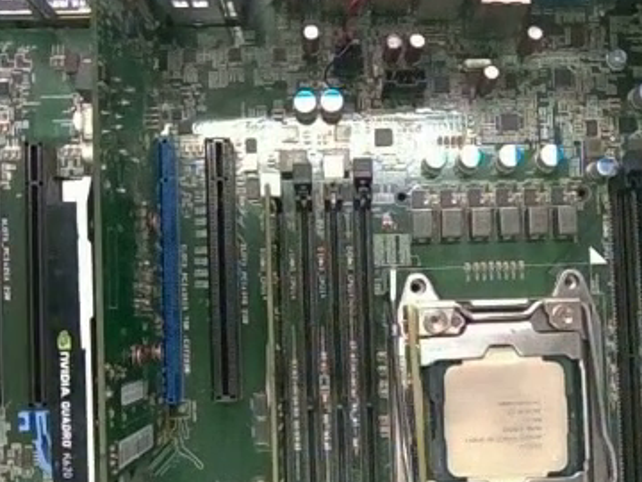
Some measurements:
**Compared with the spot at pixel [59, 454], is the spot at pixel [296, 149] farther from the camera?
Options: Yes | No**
Yes

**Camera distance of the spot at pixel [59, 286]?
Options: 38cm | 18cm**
18cm

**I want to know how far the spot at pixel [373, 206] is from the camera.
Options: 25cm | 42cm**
25cm

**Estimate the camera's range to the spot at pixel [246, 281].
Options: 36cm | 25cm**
25cm

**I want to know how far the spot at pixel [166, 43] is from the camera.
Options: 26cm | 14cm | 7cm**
26cm

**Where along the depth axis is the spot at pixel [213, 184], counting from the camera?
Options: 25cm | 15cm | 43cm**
25cm

